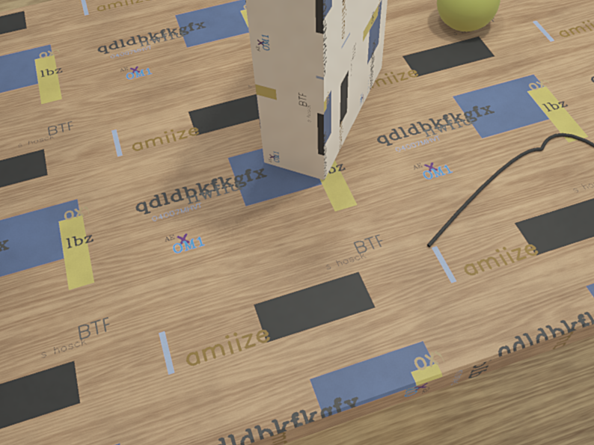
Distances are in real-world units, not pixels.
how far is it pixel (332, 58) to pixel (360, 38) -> 7.7 cm
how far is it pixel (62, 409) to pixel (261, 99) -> 28.8 cm
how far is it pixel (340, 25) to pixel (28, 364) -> 35.4 cm
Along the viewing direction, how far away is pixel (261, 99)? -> 54.5 cm
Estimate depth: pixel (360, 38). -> 56.8 cm
